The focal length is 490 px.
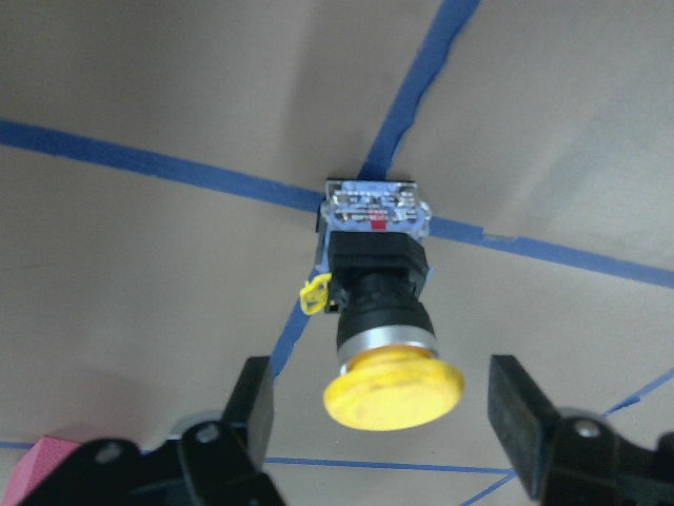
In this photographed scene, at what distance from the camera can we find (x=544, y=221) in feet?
0.65

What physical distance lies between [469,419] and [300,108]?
258 mm

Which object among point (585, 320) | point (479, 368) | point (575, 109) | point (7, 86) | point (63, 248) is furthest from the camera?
point (479, 368)

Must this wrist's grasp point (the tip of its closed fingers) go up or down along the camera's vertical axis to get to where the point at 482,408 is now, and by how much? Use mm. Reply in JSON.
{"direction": "down", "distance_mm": 64}

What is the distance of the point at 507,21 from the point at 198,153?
101mm

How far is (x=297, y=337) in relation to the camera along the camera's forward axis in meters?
0.24

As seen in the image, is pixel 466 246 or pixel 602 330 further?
pixel 602 330

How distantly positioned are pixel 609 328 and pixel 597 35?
17.3cm

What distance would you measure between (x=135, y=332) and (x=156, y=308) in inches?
0.87

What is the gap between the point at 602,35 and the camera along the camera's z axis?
14.3 cm

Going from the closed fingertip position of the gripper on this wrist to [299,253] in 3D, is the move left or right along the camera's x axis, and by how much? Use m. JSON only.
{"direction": "left", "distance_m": 0.030}

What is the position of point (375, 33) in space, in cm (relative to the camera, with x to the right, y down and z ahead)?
(0.8, -6.1, 13.7)

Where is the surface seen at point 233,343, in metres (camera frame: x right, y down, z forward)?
(-0.055, 0.045, 0.242)

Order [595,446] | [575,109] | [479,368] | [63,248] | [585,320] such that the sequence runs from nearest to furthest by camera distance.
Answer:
[595,446] → [575,109] → [63,248] → [585,320] → [479,368]

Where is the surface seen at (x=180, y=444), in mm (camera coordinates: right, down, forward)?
(-34, 39, 100)

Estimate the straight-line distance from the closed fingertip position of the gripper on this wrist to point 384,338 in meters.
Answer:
0.04

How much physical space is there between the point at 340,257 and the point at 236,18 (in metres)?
0.07

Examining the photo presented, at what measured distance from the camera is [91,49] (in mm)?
134

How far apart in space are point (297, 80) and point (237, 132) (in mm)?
26

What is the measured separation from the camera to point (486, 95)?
0.506 feet

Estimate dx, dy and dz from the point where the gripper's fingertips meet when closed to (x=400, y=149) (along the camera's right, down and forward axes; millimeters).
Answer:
(7, -73, 7)

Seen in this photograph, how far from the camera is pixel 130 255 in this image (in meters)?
0.19

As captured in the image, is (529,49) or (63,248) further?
(63,248)

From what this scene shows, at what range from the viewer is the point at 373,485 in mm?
413

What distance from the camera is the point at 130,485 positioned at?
0.315 feet

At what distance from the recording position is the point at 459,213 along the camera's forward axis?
19.1cm

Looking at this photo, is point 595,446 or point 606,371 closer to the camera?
point 595,446
